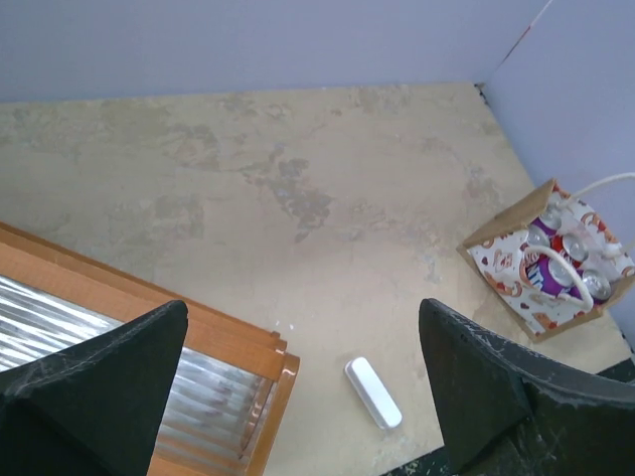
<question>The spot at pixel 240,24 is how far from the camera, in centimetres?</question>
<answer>Close to 65.9 cm.</answer>
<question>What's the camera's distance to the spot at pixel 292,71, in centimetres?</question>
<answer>It's 77.9 cm away.</answer>
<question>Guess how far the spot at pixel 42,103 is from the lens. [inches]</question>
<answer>Depth: 25.9 in.</answer>
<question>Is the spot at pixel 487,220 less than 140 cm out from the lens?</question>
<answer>Yes</answer>
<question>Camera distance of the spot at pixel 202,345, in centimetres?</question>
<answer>It's 26.7 cm away.</answer>
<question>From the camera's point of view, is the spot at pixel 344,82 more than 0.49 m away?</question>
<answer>Yes</answer>
